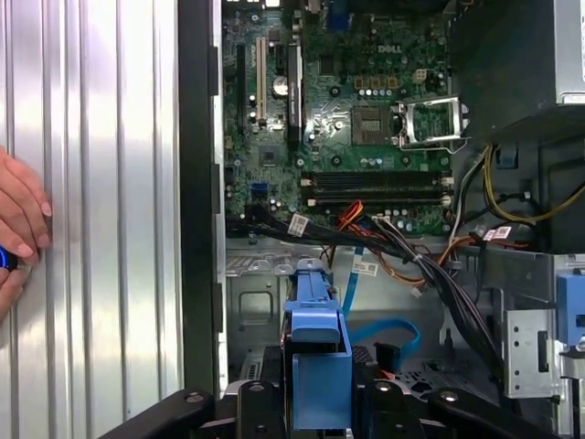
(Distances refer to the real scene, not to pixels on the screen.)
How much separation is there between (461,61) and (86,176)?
423 mm

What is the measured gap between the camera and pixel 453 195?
39.4cm

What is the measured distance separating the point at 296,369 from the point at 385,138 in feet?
1.02

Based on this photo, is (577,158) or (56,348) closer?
(577,158)

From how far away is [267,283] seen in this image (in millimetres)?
394

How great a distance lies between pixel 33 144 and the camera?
0.39 meters

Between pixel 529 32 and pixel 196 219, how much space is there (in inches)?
11.37

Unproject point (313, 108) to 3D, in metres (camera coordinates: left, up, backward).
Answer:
(-0.025, 0.123, -0.387)

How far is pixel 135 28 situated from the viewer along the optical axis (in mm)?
398

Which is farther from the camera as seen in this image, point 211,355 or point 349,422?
point 211,355

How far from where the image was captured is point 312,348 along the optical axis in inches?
5.27

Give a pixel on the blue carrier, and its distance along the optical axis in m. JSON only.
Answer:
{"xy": [316, 352], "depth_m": 0.133}

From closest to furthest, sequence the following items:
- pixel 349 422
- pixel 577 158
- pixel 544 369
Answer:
pixel 349 422, pixel 544 369, pixel 577 158

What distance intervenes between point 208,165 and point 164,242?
0.20m

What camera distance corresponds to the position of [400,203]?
38.2 centimetres

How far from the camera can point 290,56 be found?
31.9 centimetres

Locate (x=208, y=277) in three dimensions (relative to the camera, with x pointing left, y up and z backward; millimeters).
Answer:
(51, -34, -226)

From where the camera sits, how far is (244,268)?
247 millimetres
